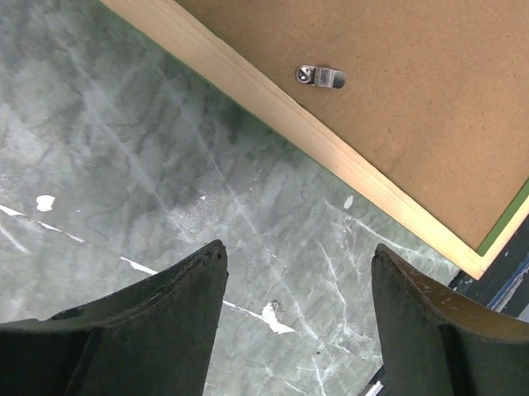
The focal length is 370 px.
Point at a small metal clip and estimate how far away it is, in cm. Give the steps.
Location: (313, 76)
Opposite edges: (295, 73), (345, 80)
Apparent size = √((345 - 295)² + (80 - 73)²) = 50 px
True size ≈ 2.3 cm
Depth = focal length × true size / apparent size = 370 × 2.3 / 50 = 17.0 cm
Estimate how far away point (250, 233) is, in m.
0.19
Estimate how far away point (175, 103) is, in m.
0.15
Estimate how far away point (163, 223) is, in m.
0.17
